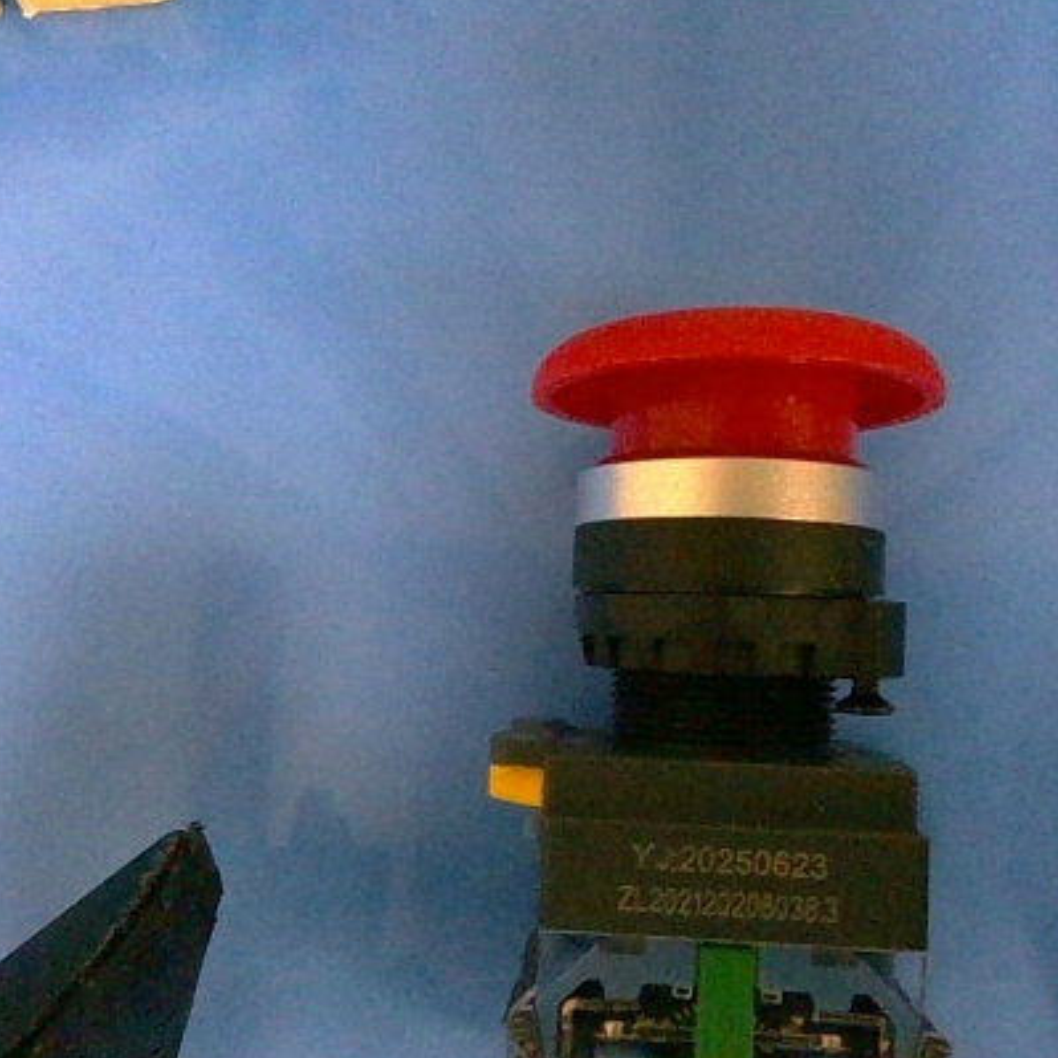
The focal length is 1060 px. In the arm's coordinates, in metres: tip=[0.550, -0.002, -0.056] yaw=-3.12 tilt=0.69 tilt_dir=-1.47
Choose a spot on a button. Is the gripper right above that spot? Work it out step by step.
Button: at (738, 629)
Where the gripper would land: (623, 841)
Gap right in the picture ≈ 0.008 m
Gap up in the picture ≈ 0.017 m
Picture right, in the arm's axes = (cos(yaw), sin(yaw)) = (cos(-3.12), sin(-3.12)) = (-1.000, -0.022)
Picture up, in the arm's axes = (-sin(yaw), cos(yaw)) = (0.022, -1.000)
Move = gap right × picture right + gap up × picture up = 0.008 × (-1.000, -0.022) + 0.017 × (0.022, -1.000) = (-0.008, -0.017) m
New position = tip + move = (0.550, -0.002) + (-0.008, -0.017) = (0.542, -0.019) m
Length of the move = √((-0.008)² + (-0.017)²) = 0.019 m
Lined up (within 0.02 m)? 0.019 < 0.02, so yes
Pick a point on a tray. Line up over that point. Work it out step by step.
Tray: at (83, 494)
Where the gripper would land: (623, 841)
Gap right in the picture ≈ -0.063 m
Gap up in the picture ≈ 0.038 m
Picture right, in the arm's axes = (cos(yaw), sin(yaw)) = (cos(-3.12), sin(-3.12)) = (-1.000, -0.022)
Picture up, in the arm's axes = (-sin(yaw), cos(yaw)) = (0.022, -1.000)
Move = gap right × picture right + gap up × picture up = -0.063 × (-1.000, -0.022) + 0.038 × (0.022, -1.000) = (0.064, -0.037) m
New position = tip + move = (0.550, -0.002) + (0.064, -0.037) = (0.614, -0.039) m
Length of the move = √(0.064² + (-0.037)²) = 0.074 m
Lined up before moving (within 0.02 m)? 0.074 ≥ 0.02, so no
